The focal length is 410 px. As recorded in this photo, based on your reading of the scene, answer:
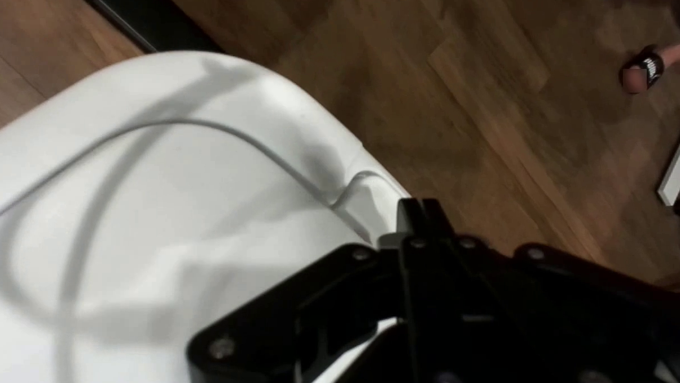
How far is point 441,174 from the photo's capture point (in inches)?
38.57

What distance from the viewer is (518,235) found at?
3.553 ft

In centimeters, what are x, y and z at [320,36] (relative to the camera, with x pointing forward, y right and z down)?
(86.5, -4.0, -32.5)

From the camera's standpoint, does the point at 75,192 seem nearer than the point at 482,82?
Yes

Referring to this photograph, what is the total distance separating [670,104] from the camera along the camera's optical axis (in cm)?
143.8

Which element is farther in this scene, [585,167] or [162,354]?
[585,167]

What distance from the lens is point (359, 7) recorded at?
90.8 cm

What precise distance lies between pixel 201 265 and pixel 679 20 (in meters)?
1.96

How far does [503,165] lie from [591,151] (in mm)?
375

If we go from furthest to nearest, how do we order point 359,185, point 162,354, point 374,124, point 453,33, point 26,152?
point 453,33, point 374,124, point 359,185, point 162,354, point 26,152

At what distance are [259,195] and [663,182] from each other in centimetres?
160.6

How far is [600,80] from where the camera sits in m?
1.27

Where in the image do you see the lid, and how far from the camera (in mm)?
[153, 197], 179 mm

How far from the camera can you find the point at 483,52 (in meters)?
1.06

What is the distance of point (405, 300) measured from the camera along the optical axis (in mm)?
94

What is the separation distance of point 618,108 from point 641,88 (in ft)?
0.27

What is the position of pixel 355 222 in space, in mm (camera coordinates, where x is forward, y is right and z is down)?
(212, 8, 16)

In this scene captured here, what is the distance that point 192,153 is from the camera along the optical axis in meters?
0.19
